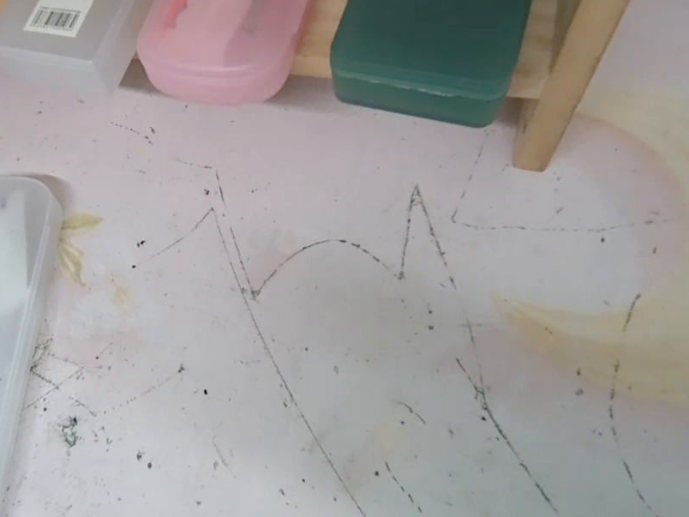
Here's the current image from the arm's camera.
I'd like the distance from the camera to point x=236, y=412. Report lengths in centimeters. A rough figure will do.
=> 27 cm
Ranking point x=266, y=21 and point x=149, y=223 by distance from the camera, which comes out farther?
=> point x=149, y=223
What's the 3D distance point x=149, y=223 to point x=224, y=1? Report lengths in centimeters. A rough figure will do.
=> 12 cm
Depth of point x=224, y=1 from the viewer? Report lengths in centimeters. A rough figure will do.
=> 26 cm
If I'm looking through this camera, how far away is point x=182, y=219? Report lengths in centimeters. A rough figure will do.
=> 32 cm
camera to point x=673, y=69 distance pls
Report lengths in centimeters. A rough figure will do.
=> 35 cm
